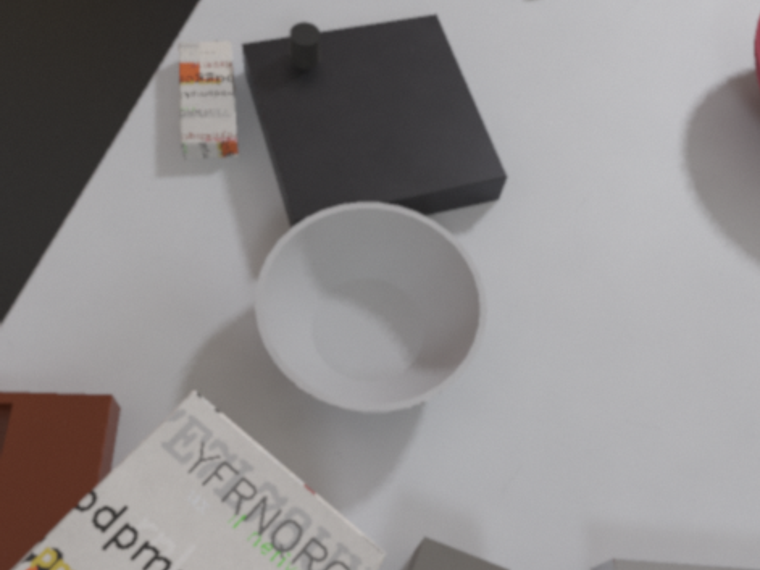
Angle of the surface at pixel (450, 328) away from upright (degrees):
41
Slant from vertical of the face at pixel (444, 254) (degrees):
20
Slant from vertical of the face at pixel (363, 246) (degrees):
40
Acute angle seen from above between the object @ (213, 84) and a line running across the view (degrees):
83
